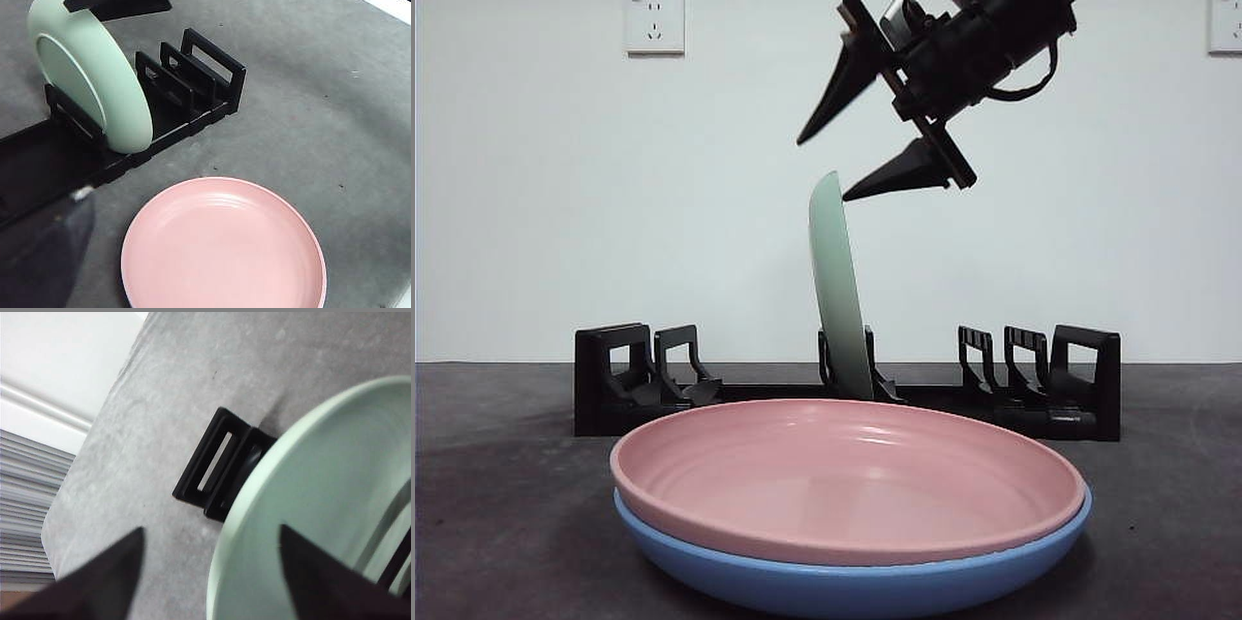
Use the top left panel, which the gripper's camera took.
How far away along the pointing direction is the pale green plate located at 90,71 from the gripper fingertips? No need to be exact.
12 in.
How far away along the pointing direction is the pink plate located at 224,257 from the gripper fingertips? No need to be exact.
12 in.
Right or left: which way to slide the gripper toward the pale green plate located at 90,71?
Left.
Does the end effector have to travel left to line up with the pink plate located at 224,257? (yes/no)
Yes.
